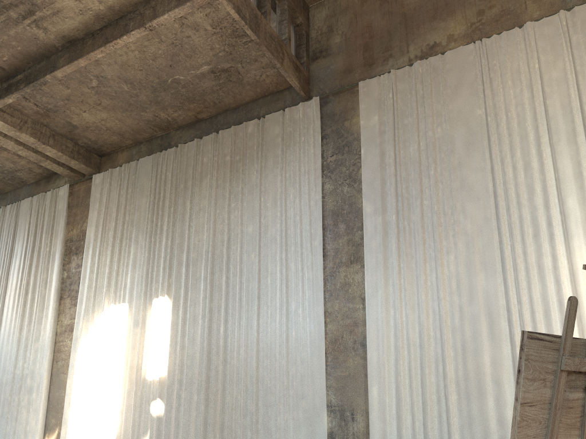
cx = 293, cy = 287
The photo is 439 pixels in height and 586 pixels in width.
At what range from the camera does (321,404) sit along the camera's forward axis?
32.3ft

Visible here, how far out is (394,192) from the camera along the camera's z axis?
1008cm

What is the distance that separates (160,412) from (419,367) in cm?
620

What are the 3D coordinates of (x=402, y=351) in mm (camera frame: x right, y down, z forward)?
(1996, 1170, 9206)

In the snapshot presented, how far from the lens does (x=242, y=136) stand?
1260cm

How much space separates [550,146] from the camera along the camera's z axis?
8.90m

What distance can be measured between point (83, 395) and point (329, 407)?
23.1 ft

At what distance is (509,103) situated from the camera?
9.36m

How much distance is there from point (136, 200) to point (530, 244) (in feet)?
33.3

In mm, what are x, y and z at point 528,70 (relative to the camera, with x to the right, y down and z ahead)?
(4388, -4045, 9370)

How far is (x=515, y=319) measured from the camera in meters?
8.40

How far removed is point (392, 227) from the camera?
9.96m

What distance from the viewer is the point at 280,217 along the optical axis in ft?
37.3

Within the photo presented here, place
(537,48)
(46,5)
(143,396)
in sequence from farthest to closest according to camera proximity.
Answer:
(143,396) > (46,5) > (537,48)

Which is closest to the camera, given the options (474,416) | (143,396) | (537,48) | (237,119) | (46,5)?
(474,416)

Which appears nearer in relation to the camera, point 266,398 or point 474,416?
point 474,416

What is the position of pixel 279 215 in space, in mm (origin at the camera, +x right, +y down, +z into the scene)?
(-304, -1636, 11379)

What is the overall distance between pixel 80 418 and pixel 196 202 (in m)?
6.33

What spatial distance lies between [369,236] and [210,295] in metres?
4.05

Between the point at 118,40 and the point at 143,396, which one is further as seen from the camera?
the point at 143,396

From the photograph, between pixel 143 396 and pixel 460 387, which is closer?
pixel 460 387

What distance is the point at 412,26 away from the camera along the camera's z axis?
36.3 feet

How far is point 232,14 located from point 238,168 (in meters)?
3.64
